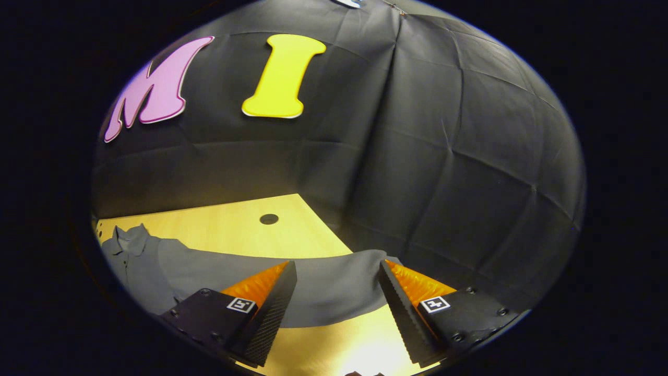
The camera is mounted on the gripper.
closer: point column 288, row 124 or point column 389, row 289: point column 389, row 289
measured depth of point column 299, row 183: 59.8 centimetres
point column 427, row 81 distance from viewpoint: 39.1 centimetres
